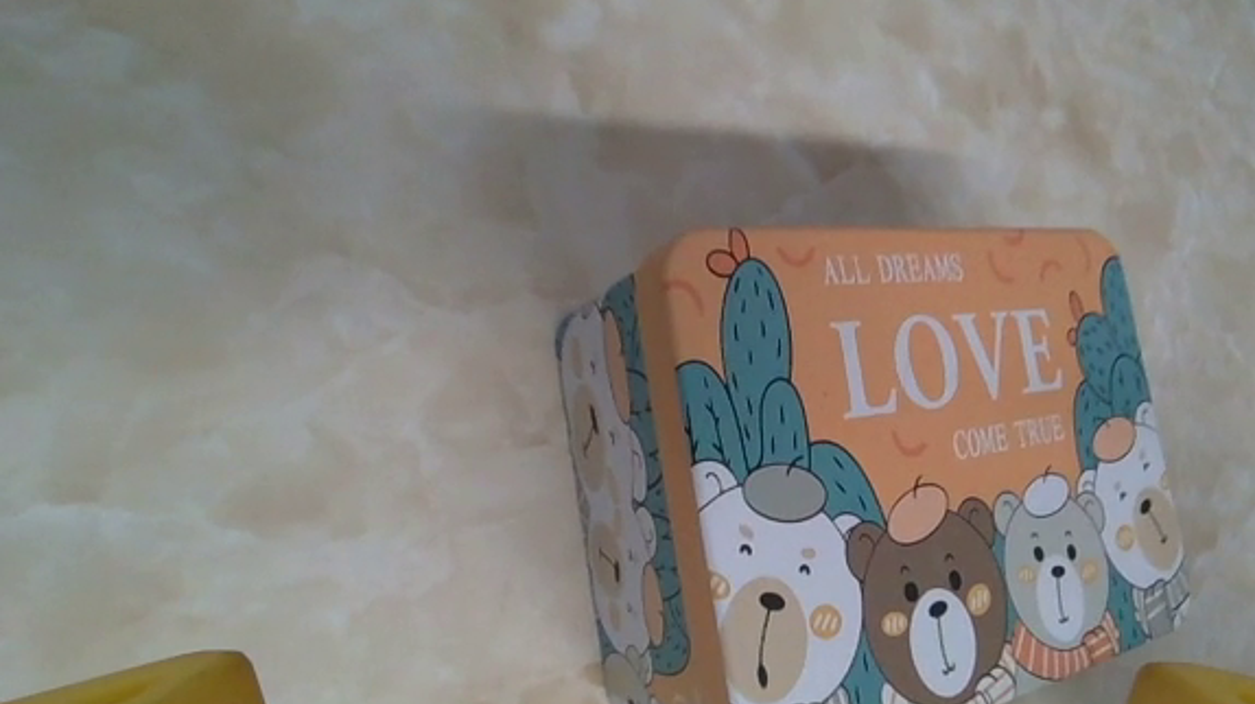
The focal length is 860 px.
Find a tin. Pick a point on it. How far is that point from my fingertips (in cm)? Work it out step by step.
Where the fingertips would meet: pixel (692, 703), depth ≈ 9.4 cm
Tin: pixel (897, 493), depth ≈ 21.7 cm
Ahead = object depth - fingertip depth = 21.7 - 9.4 = 12.3 cm
Right of the fingertips ≈ 5.3 cm
Down from the fingertips ≈ -0.8 cm
Total distance = √(ahead² + right² + down²) = √(12.3² + 5.3² + (-0.8)²) = 13.4 cm
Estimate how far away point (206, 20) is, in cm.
22.3
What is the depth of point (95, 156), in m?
0.206
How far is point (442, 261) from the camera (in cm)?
24.4
